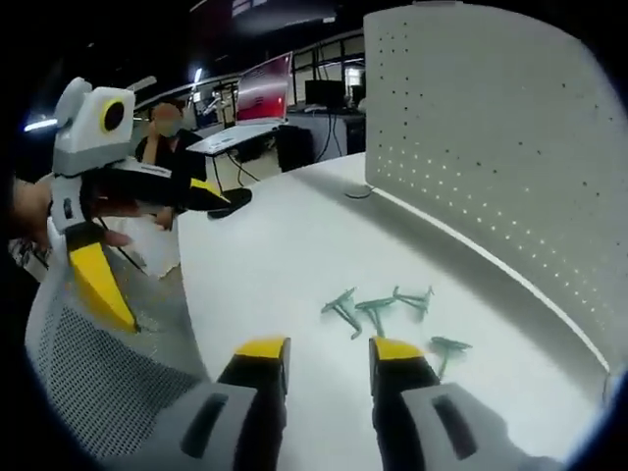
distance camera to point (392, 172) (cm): 34.8
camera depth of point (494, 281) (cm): 21.5
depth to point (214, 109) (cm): 332.8
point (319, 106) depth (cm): 236.0
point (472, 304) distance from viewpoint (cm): 19.4
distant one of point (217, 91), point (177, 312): point (217, 91)
